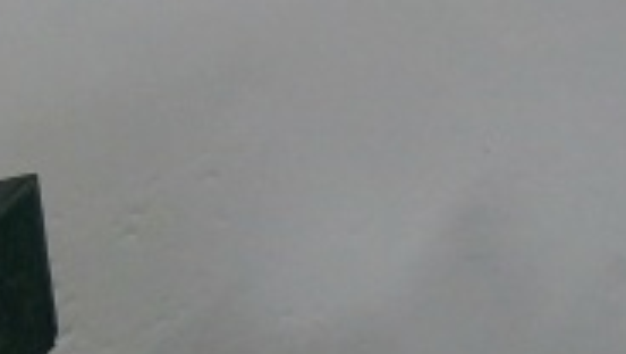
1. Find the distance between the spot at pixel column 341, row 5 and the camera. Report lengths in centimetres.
17.4
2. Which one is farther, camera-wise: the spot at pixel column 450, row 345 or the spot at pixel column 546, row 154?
spot at pixel column 546, row 154
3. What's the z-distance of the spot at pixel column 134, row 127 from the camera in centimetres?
15.5
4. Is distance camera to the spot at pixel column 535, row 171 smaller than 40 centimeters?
Yes
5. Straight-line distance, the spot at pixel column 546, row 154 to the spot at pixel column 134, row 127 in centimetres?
8.7
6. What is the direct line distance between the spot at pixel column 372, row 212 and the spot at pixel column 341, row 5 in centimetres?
5.3
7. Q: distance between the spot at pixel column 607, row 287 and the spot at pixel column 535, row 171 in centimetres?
2.8
